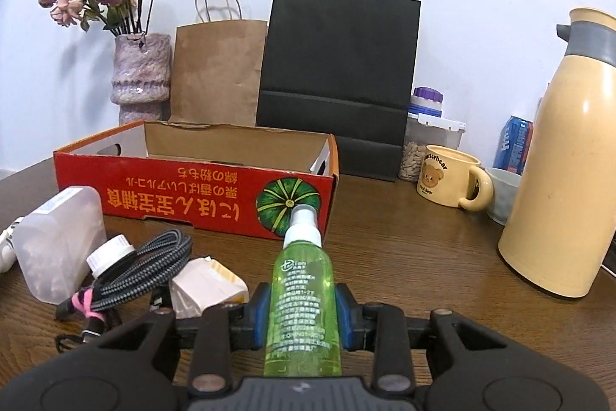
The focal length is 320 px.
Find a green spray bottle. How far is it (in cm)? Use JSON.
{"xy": [303, 339], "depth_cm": 9.8}
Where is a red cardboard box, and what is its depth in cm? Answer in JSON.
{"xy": [239, 180], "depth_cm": 28.0}
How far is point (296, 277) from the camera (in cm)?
12.3
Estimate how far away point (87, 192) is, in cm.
21.4
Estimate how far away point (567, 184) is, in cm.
22.5
